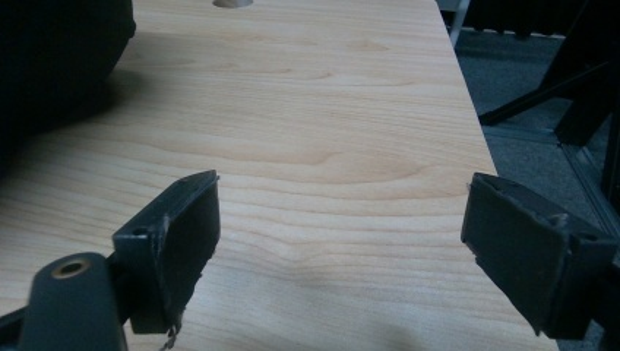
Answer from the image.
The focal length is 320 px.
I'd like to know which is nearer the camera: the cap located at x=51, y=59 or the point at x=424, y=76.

The cap located at x=51, y=59 sits closer.

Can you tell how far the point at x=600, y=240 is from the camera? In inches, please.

The point at x=600, y=240 sits about 2.4 in away.

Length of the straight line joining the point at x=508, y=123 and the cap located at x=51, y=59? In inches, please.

Roughly 56.8 in.

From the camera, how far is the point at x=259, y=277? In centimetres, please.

Its depth is about 13.3 cm.

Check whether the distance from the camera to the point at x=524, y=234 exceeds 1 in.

Yes.

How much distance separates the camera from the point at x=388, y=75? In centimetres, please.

That's 26.3 cm.

